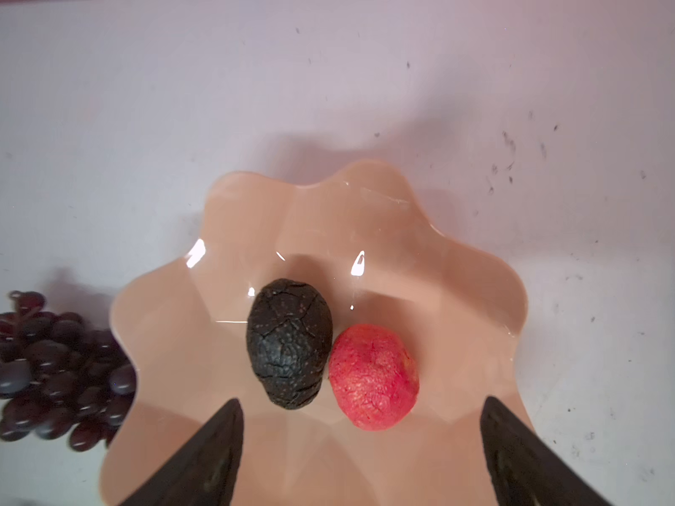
**Question:** Is the avocado further left than the gripper is?
**Answer:** Yep

**Question:** What's the forward offset of the avocado from the fingertips along the tool axis (cm)? Say it as you would aloud.
**Answer:** Seven centimetres

**Question:** Which direction along each gripper axis, and how far, to get the fingertips on the bowl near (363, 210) (cm)? Say it as you would aloud.
**Answer:** Zero centimetres left; two centimetres up; thirteen centimetres forward

